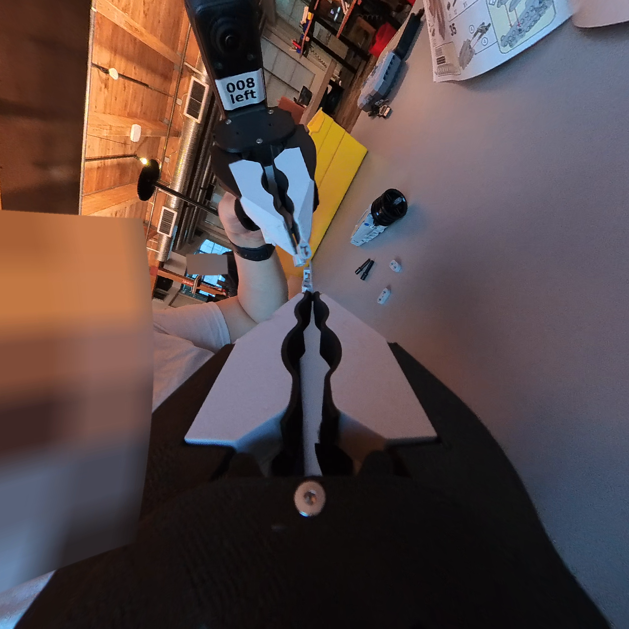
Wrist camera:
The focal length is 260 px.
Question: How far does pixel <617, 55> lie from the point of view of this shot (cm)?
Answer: Around 13.1 centimetres

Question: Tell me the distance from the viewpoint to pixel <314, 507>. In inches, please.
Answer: Around 2.0 inches

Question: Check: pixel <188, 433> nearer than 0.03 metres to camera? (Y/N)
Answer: N

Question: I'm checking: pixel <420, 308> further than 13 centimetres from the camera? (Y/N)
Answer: Y

